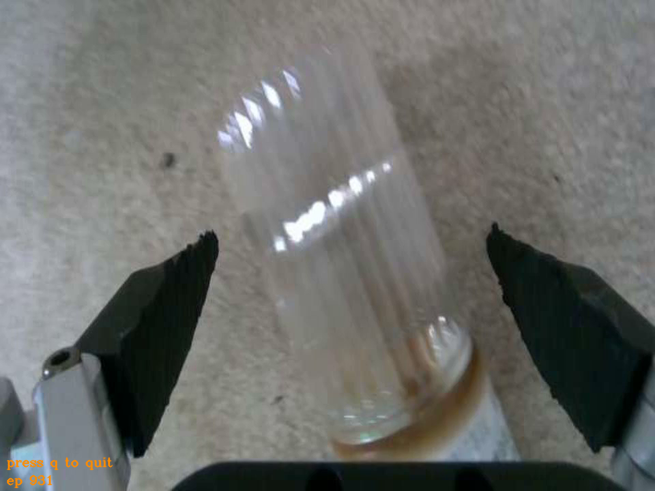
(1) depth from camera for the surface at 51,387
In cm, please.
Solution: 6.4 centimeters, roughly.
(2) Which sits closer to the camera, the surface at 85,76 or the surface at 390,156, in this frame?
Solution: The surface at 390,156 is nearer the lens.
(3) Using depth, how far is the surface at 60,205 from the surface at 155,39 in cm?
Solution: Around 8.9 centimeters.
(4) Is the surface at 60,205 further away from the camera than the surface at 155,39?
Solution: Yes
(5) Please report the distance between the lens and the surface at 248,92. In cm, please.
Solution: Close to 13.4 centimeters.
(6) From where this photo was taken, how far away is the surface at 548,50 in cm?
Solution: Roughly 10.5 centimeters.
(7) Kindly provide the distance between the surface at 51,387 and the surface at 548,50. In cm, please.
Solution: Roughly 14.7 centimeters.
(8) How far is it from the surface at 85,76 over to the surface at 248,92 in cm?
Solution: About 8.3 centimeters, straight-line.
